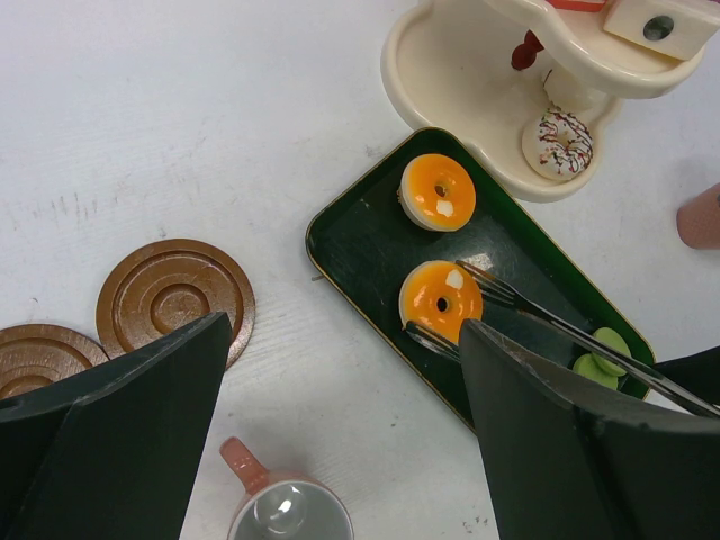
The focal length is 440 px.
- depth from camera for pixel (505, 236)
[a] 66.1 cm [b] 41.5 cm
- b
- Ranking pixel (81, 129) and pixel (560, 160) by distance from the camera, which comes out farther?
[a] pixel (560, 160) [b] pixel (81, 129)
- a
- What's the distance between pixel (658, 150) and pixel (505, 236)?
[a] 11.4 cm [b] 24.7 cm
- b
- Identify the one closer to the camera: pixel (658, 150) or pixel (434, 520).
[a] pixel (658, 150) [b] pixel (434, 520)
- b
